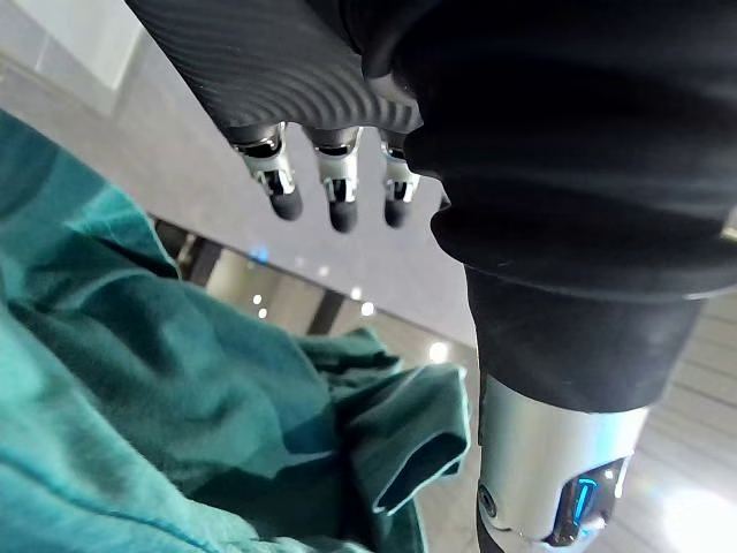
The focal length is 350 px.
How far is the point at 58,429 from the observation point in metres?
0.098

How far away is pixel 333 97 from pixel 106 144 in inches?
23.75

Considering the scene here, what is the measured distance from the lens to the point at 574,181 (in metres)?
0.048

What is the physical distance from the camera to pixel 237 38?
84 mm

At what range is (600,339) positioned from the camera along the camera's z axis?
0.175 feet

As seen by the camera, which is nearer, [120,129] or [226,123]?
[226,123]

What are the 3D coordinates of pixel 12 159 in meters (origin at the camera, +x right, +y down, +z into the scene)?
(-0.174, -0.062, 0.163)

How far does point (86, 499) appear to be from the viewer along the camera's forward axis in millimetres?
89

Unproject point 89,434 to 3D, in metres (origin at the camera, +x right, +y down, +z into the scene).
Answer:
(-0.084, 0.042, 0.101)

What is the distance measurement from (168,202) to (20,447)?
0.587m

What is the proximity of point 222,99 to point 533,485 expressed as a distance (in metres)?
0.137

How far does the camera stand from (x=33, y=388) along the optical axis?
0.344 feet

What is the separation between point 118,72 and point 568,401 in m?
0.684

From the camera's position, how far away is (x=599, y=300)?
0.050 metres

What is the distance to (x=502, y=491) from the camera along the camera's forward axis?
2.85 inches

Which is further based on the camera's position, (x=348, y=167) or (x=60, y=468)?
(x=348, y=167)

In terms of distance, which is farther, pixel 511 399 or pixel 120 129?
pixel 120 129
